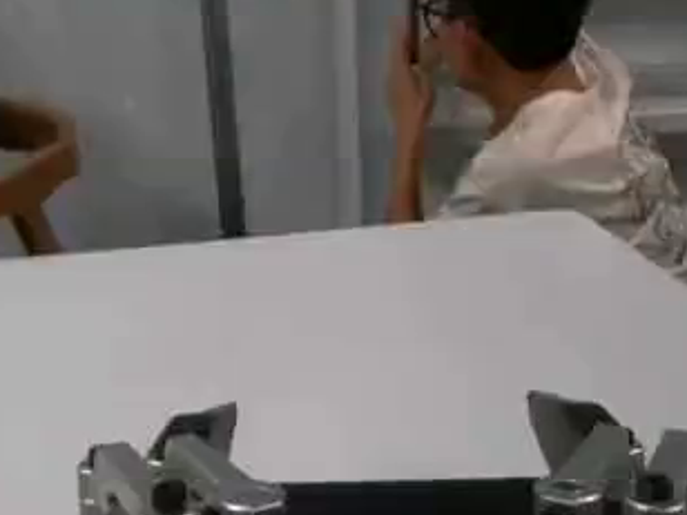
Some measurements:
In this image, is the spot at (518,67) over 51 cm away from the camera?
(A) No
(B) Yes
(B)
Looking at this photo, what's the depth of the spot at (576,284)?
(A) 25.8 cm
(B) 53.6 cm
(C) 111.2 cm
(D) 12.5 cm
(B)
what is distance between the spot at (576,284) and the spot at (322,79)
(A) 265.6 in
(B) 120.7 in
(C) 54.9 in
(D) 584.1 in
(C)
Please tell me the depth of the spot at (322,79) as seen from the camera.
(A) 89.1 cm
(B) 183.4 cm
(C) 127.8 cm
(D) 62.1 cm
(B)
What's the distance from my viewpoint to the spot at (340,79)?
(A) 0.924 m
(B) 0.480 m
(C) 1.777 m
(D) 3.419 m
(C)
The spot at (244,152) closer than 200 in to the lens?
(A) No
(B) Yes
(B)
